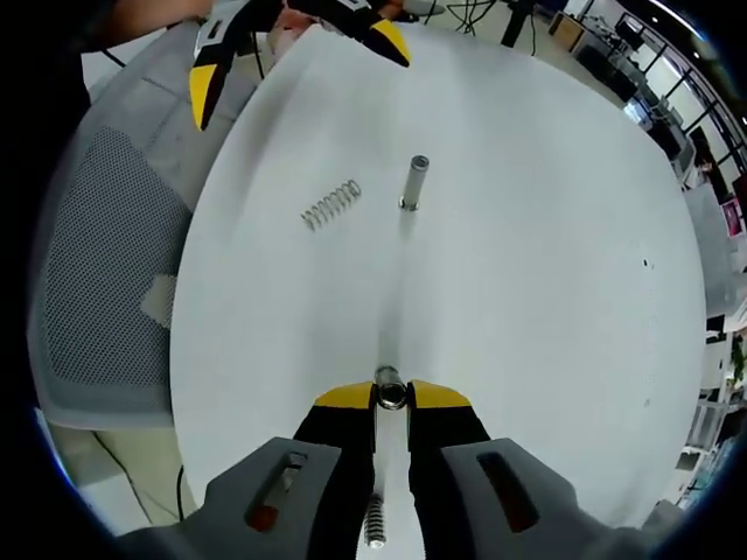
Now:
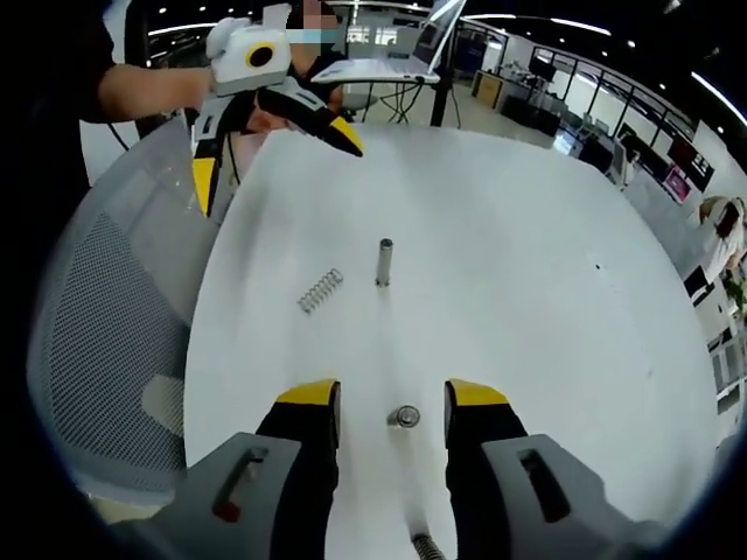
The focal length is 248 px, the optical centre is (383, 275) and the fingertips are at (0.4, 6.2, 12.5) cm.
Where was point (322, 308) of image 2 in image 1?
[330, 224]
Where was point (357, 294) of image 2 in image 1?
[375, 214]
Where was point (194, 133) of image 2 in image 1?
[199, 39]
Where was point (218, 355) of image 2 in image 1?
[211, 269]
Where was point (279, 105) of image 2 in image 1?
[312, 4]
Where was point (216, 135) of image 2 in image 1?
[223, 40]
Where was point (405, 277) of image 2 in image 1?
[438, 204]
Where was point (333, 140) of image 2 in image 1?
[374, 45]
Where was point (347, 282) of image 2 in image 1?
[365, 198]
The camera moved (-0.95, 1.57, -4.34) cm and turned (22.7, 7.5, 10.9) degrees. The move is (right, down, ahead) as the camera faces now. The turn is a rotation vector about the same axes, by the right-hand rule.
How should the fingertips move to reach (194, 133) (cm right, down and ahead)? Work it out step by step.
Match in image 1: (199, 39)
Lens distortion: too large to triangulate
Depth ≈ 14.3 cm
Right of the camera ≈ -16.8 cm
Down from the camera ≈ -12.6 cm
Offset = (right, down, depth) - fingertips = (-16.8, -12.6, 14.3) - (0.4, 6.2, 12.5) = (-17.2, -18.8, 1.8) cm
Between the fingers? no
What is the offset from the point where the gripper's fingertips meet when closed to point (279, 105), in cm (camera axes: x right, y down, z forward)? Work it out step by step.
Match in image 1: (312, 4)
Lens distortion: too large to triangulate
Depth ≈ 19.1 cm
Right of the camera ≈ -10.6 cm
Down from the camera ≈ -17.2 cm
Offset = (right, down, depth) - fingertips = (-10.6, -17.2, 19.1) - (0.4, 6.2, 12.5) = (-11.0, -23.4, 6.6) cm
Between the fingers? no
